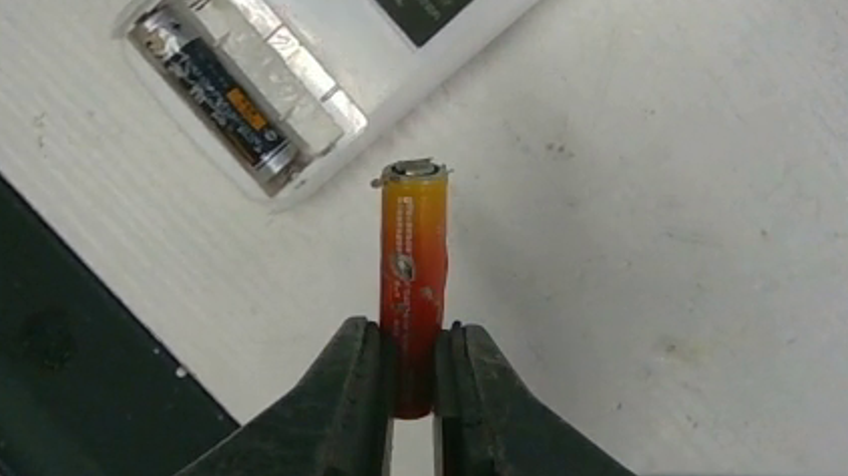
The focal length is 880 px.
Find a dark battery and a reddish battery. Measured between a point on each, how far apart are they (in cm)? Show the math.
Dark battery: pixel (177, 49), depth ≈ 17.9 cm
Reddish battery: pixel (414, 179), depth ≈ 13.1 cm
Gap in the image plane ≈ 5.8 cm
Depth gap = 17.9 - 13.1 = 4.8 cm
Distance = sqrt(gap in the image plane^2 + depth gap^2) = sqrt(5.8^2 + 4.8^2) = 7.5 cm
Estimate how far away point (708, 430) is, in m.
0.211
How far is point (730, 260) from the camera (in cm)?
19.8
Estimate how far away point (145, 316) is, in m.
0.216
